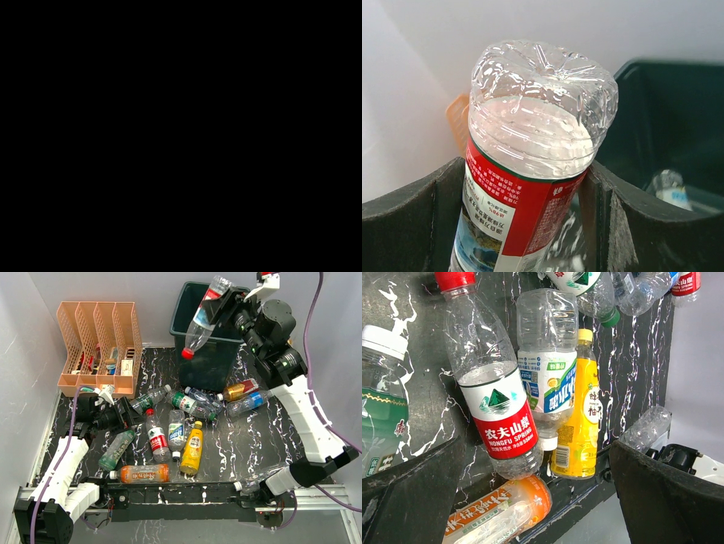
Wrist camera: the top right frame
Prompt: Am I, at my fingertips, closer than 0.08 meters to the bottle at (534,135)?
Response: yes

